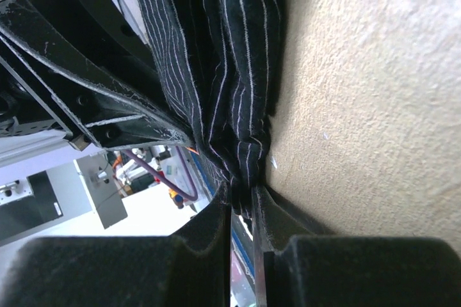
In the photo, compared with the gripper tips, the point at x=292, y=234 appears lower.
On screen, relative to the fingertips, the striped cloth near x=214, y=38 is higher.
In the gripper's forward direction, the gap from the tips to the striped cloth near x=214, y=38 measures 12 mm.
